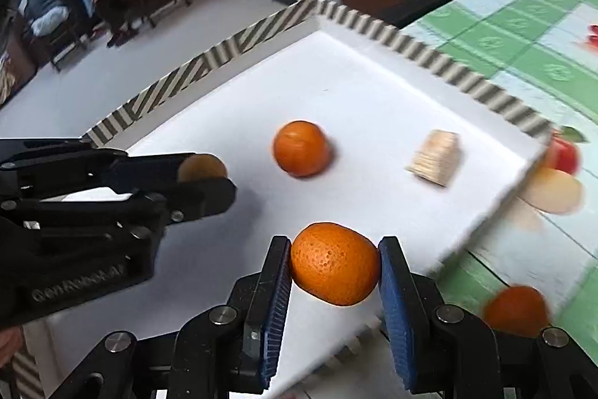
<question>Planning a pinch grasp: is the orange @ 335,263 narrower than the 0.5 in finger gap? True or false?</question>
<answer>false</answer>
